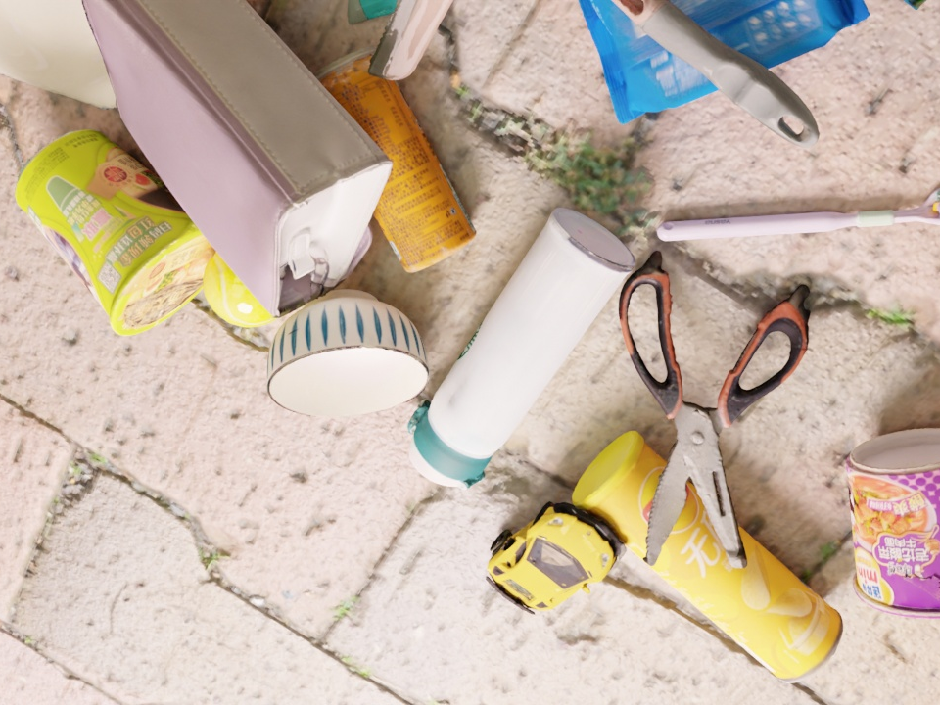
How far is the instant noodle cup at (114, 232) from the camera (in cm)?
65.9
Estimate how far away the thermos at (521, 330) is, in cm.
64.9
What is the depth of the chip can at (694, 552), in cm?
67.0
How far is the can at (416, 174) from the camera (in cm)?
61.7
